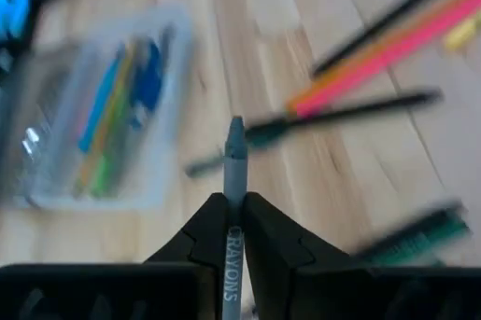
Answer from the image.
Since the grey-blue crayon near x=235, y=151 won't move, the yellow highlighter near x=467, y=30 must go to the left in the image to meet it.
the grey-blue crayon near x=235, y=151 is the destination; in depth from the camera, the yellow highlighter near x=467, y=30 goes closer
